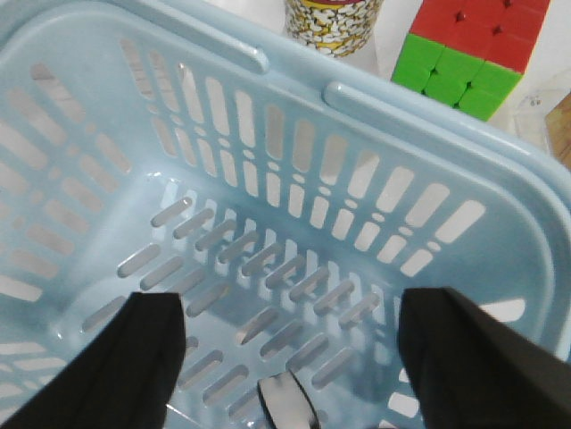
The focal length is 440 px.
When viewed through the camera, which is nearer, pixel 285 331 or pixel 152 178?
pixel 285 331

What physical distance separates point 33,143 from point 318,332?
233 millimetres

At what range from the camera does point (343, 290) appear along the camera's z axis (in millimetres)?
349

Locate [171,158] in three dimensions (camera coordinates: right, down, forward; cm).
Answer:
(-9.3, -3.8, 36.9)

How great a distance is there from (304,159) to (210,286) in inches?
5.60

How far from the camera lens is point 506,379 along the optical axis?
0.077 m

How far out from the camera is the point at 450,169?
208mm

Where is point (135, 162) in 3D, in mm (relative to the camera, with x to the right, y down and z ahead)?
(-119, -34, 355)

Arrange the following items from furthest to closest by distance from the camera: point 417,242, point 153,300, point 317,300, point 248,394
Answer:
1. point 317,300
2. point 248,394
3. point 417,242
4. point 153,300

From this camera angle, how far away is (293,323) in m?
0.339

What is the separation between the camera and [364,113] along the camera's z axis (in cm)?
20.6

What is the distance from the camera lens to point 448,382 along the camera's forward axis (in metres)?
0.081

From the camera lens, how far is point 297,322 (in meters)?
0.339

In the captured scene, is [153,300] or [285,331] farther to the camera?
[285,331]

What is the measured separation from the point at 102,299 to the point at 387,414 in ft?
0.755

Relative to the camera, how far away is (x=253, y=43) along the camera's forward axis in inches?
8.31

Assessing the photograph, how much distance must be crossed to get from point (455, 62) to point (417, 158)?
15.9 centimetres

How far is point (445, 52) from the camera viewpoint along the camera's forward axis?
0.327 m

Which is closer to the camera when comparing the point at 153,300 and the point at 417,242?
the point at 153,300

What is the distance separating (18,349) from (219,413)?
0.458 ft

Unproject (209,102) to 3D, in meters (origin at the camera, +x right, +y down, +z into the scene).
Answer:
(-0.043, -0.060, 0.259)

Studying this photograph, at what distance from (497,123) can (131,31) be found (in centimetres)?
32.5

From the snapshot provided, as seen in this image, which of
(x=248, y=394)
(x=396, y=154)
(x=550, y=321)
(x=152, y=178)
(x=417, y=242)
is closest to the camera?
(x=550, y=321)
